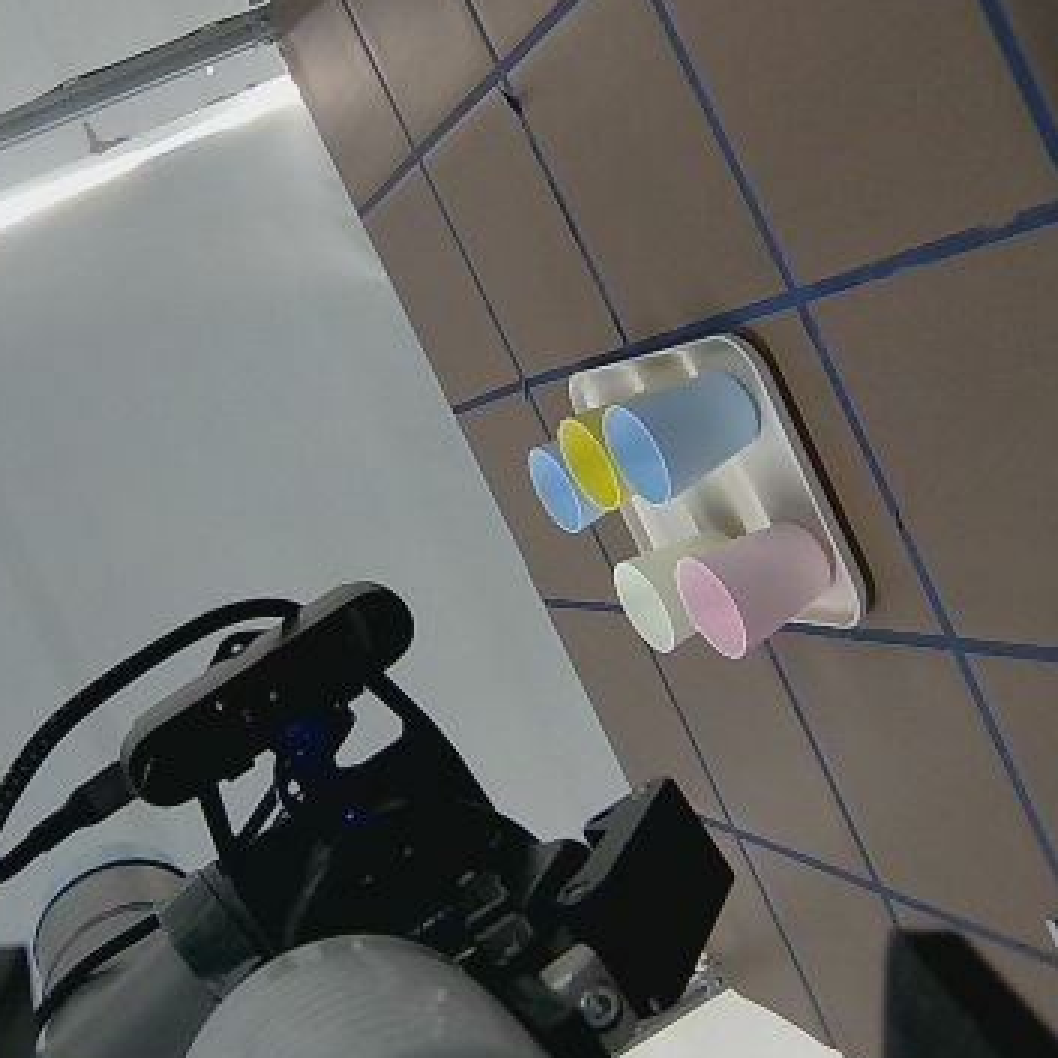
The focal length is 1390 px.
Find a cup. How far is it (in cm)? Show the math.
Pixel: (750, 585)
Edge pixels: (694, 622), (812, 533)
Span in the image = sqrt((812 - 694)^2 + (622 - 533)^2) = 148 px
Physical span: about 9.9 cm
Distance = focal length * physical span / span in the image = 1390 * 9.9 / 148 = 93.0 cm
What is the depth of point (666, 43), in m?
0.851
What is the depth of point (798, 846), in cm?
120.3
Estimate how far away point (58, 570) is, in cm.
231.1
